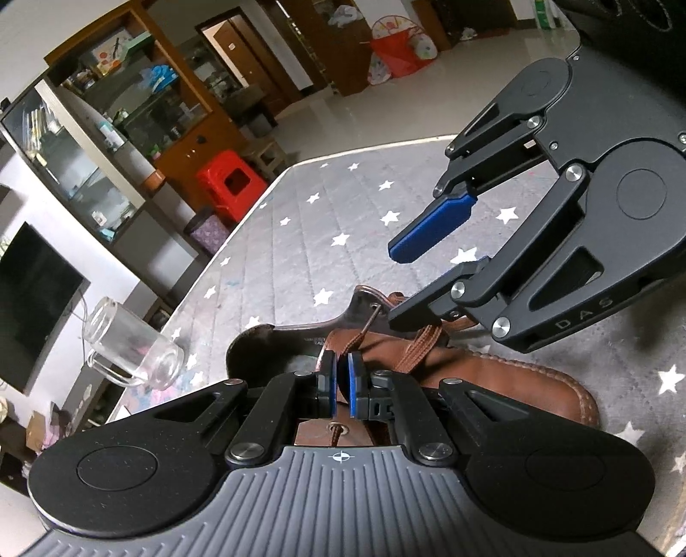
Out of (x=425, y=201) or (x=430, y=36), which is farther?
(x=430, y=36)

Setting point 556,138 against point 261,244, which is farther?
point 261,244

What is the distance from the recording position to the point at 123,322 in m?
0.347

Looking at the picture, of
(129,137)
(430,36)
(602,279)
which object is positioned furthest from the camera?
(430,36)

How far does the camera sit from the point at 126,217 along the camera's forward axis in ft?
5.253

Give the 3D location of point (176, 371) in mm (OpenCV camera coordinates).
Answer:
(-229, 124, 392)

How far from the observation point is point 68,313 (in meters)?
1.596

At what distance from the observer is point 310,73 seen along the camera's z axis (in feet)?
13.603

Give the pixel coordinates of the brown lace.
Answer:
(349, 346)

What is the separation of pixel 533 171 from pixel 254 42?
5.360 m

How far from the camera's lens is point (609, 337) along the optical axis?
0.531ft

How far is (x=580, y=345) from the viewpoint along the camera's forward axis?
174mm

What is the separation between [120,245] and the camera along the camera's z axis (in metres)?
1.758

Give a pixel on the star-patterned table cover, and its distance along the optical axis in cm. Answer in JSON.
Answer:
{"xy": [300, 240], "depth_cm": 43.6}

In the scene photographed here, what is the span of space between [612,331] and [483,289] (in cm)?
15.6

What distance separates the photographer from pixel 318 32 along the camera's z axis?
2799 millimetres

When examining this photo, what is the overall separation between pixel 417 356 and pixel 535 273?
0.263ft

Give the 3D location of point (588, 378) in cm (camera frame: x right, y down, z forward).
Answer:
(16.3, 6.4, 15.7)

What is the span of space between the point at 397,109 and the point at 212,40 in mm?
3654
